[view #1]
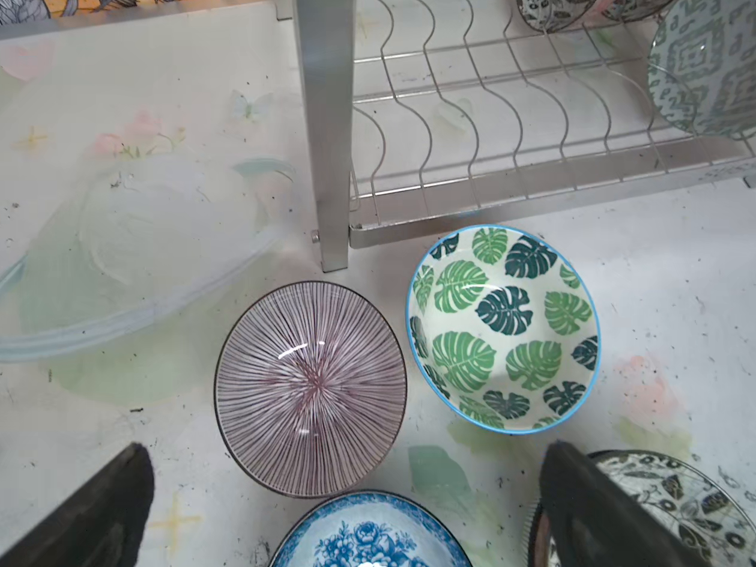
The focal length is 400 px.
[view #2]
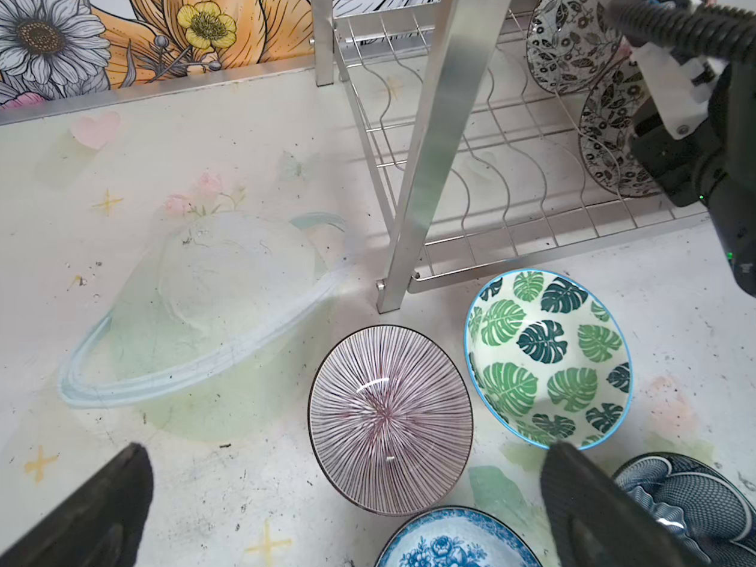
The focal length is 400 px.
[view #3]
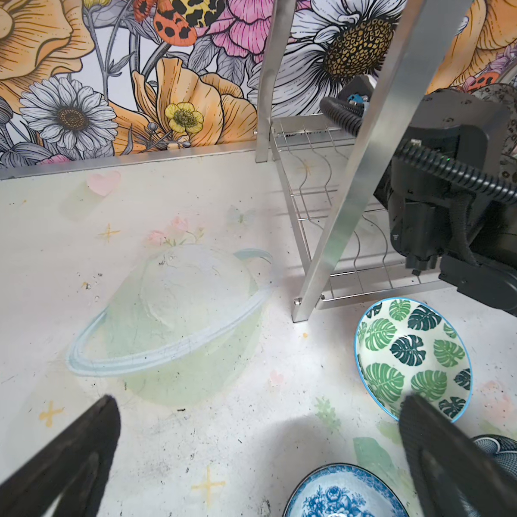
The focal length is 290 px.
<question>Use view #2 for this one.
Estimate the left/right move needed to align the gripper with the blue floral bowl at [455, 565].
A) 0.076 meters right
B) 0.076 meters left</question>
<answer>A</answer>
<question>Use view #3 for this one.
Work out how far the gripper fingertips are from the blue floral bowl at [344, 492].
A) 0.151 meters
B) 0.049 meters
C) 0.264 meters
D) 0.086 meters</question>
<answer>C</answer>
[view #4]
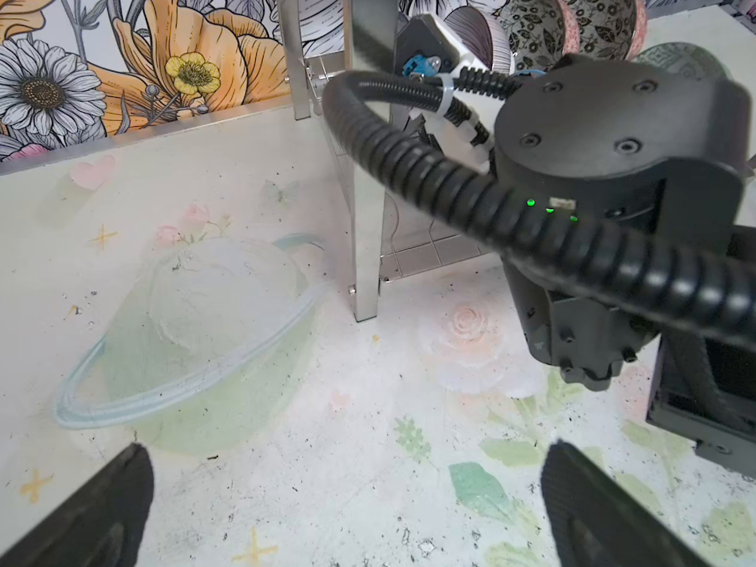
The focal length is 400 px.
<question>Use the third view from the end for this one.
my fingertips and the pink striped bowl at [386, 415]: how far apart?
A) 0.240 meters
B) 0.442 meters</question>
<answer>A</answer>
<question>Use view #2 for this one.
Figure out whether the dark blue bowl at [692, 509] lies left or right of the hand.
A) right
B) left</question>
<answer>A</answer>
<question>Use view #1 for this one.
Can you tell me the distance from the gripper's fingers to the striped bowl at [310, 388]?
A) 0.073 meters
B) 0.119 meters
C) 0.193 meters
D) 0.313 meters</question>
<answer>C</answer>
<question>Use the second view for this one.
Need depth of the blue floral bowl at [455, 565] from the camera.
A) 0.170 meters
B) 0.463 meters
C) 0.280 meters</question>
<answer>C</answer>
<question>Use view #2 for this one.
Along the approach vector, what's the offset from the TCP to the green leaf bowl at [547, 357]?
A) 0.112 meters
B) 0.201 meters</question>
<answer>B</answer>
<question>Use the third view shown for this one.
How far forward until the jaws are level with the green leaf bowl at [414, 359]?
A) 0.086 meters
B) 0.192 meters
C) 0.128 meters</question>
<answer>B</answer>
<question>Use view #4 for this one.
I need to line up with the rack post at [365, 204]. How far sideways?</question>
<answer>0.012 meters right</answer>
